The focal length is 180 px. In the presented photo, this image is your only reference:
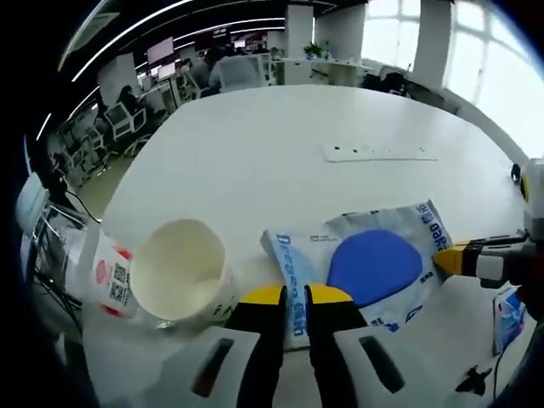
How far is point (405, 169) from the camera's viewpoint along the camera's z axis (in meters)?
0.27

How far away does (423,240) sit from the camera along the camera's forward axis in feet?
0.54

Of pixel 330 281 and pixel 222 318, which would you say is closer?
pixel 222 318

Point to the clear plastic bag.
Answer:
(340, 228)

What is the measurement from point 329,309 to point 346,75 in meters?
3.41

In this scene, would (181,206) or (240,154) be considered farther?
(240,154)

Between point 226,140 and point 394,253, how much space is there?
0.34 m

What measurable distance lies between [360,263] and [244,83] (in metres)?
1.94

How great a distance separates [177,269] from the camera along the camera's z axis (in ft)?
0.38

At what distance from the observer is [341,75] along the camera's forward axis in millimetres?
2456

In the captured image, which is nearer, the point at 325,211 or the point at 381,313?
the point at 381,313

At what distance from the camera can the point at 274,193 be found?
0.23 m

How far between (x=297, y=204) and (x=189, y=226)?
14.0cm

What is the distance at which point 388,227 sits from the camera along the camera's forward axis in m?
0.18

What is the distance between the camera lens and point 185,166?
0.28m

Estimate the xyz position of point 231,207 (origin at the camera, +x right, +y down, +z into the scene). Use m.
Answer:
(-0.073, -0.003, 0.219)

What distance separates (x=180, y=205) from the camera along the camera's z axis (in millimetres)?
224

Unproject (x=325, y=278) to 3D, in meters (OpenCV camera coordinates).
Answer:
(0.031, 0.059, 0.146)
